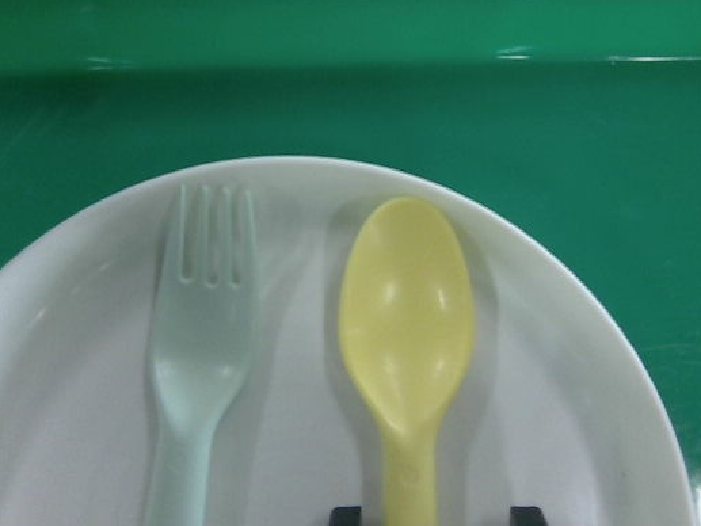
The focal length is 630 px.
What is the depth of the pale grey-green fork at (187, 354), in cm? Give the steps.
Actual span ≈ 2.5 cm
Edge pixels: (150, 354), (252, 356)
Span in the image = √((252 - 150)² + (356 - 354)²) = 102 px
Depth = focal length · actual span / span in the image = 630 · 2.5 / 102 = 15.4 cm
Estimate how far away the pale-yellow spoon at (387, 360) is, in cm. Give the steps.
Actual span ≈ 3.1 cm
Edge pixels: (343, 360), (469, 360)
Span in the image = 469 - 343 = 126 px
Depth = focal length · actual span / span in the image = 630 · 3.1 / 126 = 15.5 cm
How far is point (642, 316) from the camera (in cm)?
17.0
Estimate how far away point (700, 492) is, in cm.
16.3
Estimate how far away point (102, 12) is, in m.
0.155
